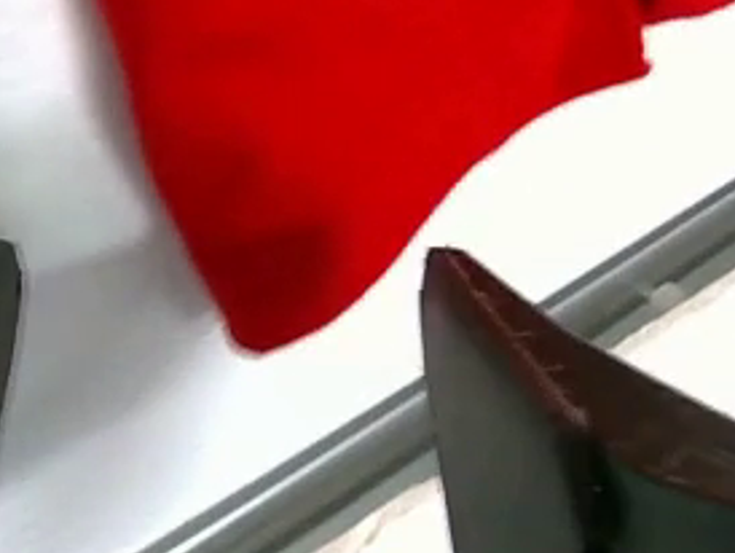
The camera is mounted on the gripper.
Operator: Tell me the distance between the camera and the point at 728,315. (in cm) A rough figure will do.
Robot: The point at 728,315 sits about 34 cm away.
Operator: Determine whether the point at 301,382 or the point at 414,151 is closer to the camera.
Robot: That's the point at 414,151.
Operator: Is the point at 425,500 nearer the camera than the point at 258,178 is?
Robot: nope
Operator: What depth does the camera see the point at 626,57 at in cm? A rough figure will do.
Robot: Estimated at 21 cm.
Operator: Tell me how far into the scene the point at 693,272 sits, measured from the camera. (in cm) A rough figure will do.
Robot: It's about 32 cm away.
